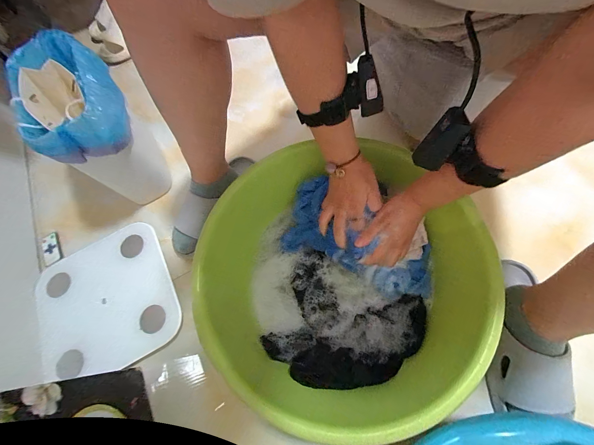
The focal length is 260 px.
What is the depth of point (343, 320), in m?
0.464
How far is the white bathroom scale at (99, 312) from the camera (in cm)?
57.1
